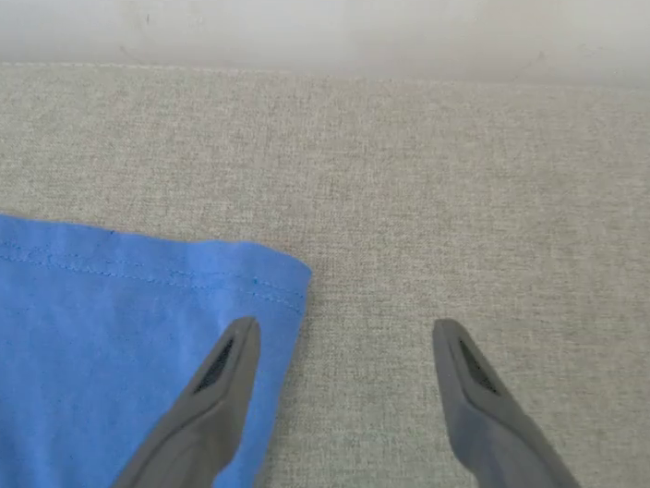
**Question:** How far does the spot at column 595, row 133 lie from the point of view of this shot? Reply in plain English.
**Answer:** It's roughly 0.238 meters from the lens.

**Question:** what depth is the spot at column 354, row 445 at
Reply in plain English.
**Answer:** 0.156 meters from the camera.

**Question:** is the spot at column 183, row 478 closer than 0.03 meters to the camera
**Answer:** no

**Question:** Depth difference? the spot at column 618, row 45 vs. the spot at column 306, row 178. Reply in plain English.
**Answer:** It's 0.096 meters farther away.

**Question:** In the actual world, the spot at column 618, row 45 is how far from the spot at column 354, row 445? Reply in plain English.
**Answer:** Roughly 0.317 meters.

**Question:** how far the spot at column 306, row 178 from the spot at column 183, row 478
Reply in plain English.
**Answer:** My estimate is 0.157 meters.

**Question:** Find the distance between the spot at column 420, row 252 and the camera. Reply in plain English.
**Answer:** That's 0.194 meters.

